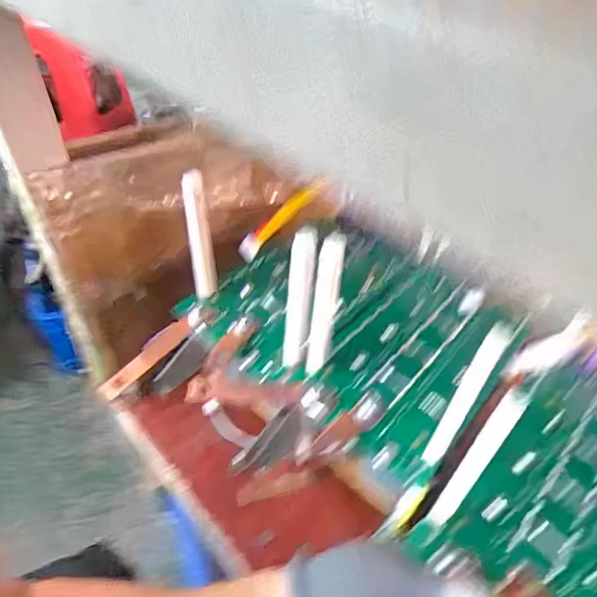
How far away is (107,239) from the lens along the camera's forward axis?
0.418 meters

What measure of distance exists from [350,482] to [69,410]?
34.01 inches

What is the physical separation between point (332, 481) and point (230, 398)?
16.3 cm

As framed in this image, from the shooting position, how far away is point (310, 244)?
0.308 metres

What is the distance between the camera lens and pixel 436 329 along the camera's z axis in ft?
1.355

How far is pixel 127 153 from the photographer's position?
1.264 feet

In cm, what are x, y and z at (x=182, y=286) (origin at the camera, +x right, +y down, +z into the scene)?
(-12.8, -1.3, 49.9)

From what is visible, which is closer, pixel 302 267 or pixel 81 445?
pixel 302 267

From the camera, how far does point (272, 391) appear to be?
0.378 m

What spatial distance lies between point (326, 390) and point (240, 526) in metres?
0.199

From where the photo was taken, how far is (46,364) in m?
1.114

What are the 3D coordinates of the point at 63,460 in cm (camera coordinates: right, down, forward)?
(-51.4, 35.5, 99.0)

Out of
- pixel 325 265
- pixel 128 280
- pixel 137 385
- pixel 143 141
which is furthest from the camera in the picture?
pixel 137 385

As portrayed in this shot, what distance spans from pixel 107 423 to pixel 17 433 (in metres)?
0.201

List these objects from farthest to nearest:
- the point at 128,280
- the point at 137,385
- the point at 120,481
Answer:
the point at 120,481 > the point at 137,385 > the point at 128,280

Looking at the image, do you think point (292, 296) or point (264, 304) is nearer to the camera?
point (292, 296)

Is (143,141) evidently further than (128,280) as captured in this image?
No

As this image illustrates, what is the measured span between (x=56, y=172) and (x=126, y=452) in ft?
2.597

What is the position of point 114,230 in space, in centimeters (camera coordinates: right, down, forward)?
(-17.0, -6.3, 42.0)

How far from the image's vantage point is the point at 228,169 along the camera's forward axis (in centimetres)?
47.9

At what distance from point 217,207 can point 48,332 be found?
821mm

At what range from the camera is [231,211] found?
54.1cm

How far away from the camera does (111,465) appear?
3.202ft
